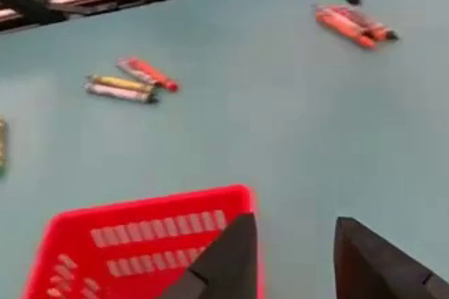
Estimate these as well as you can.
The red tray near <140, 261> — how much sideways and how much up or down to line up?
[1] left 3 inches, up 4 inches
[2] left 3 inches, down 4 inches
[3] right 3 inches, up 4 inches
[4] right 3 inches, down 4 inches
[2] left 3 inches, down 4 inches
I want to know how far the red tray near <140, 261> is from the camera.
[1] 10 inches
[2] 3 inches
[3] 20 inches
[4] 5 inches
[1] 10 inches
